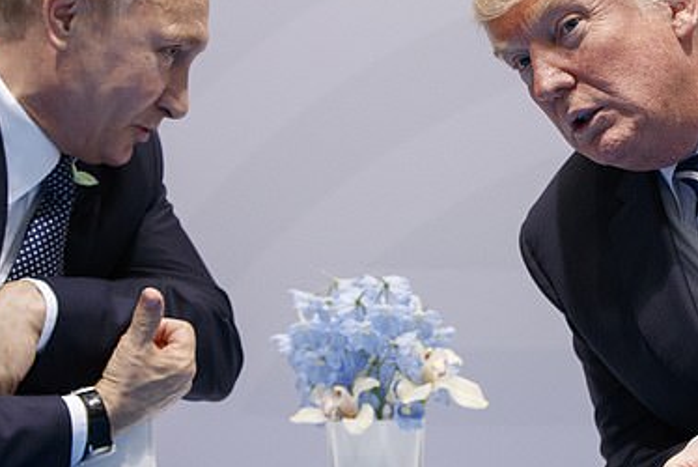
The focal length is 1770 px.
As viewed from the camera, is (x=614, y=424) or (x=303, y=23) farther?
(x=303, y=23)

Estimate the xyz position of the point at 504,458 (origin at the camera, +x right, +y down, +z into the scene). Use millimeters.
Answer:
(352, 509, 3996)

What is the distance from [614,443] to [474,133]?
1.42 metres

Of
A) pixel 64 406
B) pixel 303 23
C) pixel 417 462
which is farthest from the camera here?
pixel 303 23

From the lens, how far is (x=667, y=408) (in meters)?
2.51

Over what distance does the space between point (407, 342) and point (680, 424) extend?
559mm

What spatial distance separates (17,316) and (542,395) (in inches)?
70.3

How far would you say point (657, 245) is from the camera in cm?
249

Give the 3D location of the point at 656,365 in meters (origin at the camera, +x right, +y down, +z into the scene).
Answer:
(0.43, 0.18, 2.47)

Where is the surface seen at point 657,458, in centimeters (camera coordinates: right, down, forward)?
(44, 32, 251)

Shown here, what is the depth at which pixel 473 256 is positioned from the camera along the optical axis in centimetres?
395

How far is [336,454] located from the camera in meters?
2.96

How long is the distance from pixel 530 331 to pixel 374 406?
108 centimetres

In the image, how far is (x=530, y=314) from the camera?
3960mm

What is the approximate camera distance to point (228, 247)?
3.97 meters

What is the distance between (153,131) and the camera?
276 centimetres

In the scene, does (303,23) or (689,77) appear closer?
(689,77)

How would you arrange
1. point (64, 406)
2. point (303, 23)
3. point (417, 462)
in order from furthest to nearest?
point (303, 23) > point (417, 462) > point (64, 406)

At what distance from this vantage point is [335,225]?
3.96 m

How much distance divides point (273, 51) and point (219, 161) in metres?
0.27

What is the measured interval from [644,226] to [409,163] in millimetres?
1479

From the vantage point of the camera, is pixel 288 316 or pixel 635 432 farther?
pixel 288 316

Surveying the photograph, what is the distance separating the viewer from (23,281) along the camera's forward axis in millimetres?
2525
